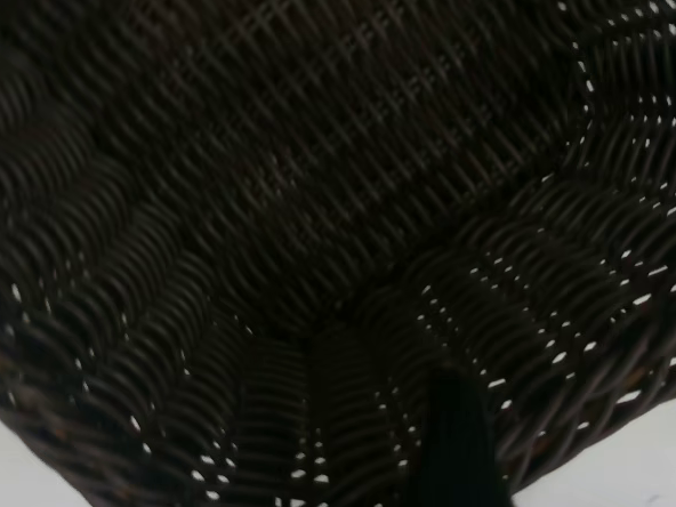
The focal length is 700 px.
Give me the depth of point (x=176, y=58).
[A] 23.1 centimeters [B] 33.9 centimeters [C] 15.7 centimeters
A
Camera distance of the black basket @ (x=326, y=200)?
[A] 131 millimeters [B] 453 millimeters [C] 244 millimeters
C
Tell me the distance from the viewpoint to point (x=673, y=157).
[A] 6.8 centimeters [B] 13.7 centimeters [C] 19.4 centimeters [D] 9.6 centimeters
C
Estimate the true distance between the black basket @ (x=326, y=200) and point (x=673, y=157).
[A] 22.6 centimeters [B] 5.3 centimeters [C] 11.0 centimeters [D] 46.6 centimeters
C
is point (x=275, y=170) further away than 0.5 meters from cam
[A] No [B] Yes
A
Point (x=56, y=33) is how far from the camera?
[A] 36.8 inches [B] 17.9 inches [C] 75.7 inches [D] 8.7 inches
D
